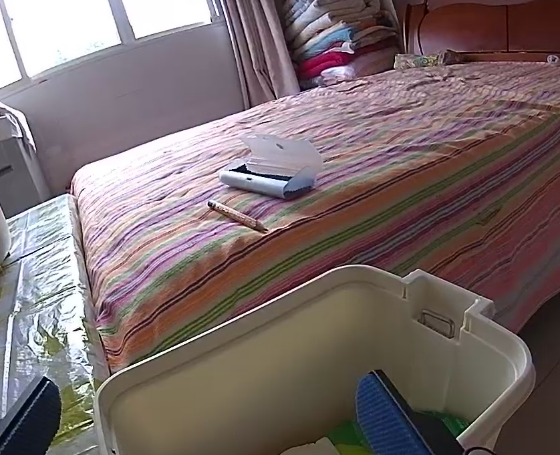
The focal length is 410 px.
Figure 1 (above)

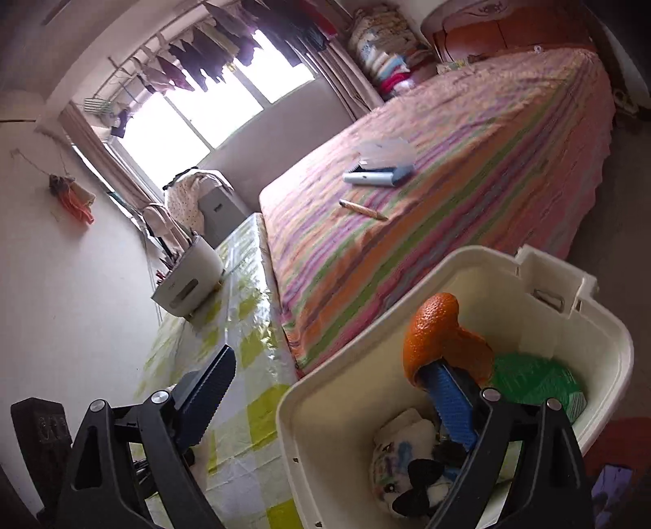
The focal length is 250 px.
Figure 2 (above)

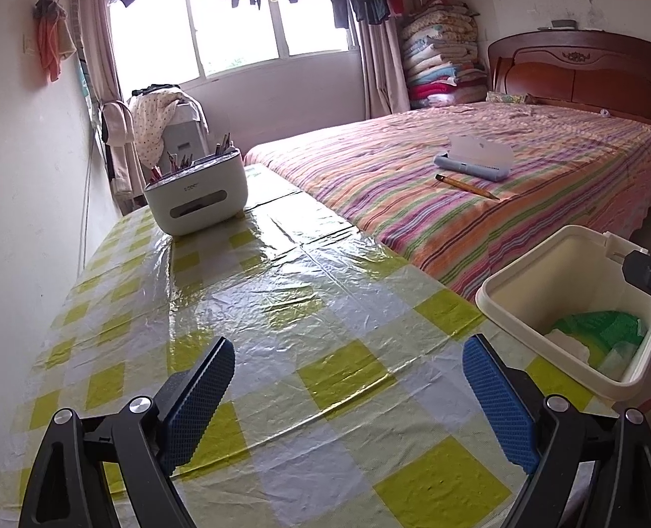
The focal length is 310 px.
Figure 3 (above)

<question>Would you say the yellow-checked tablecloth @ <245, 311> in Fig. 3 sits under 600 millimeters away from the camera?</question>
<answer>yes</answer>
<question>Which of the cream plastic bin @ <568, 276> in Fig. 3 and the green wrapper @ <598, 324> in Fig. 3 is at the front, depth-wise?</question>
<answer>the green wrapper</answer>
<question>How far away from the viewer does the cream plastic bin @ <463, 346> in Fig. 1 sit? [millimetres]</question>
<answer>229 millimeters</answer>
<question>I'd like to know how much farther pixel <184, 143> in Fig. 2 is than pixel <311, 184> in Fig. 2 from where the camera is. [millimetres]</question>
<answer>1411 millimeters</answer>
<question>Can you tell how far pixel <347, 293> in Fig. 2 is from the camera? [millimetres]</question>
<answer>286 millimeters</answer>
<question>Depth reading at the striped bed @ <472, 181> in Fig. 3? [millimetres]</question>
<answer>475 millimeters</answer>
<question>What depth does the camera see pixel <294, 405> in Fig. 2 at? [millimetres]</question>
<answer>185 millimeters</answer>
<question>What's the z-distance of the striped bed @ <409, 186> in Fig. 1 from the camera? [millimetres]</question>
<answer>491 millimeters</answer>
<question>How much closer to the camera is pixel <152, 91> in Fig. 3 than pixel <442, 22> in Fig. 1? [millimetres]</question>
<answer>382 millimeters</answer>
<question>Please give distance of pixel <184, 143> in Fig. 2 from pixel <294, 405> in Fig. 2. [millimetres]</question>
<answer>2907 millimeters</answer>
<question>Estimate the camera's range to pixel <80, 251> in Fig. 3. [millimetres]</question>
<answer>891 millimeters</answer>
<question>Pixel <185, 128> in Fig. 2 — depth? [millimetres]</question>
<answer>2062 millimeters</answer>
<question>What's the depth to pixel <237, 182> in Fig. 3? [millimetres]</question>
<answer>548 millimeters</answer>
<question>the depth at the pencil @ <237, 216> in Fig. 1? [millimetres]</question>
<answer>457 millimeters</answer>
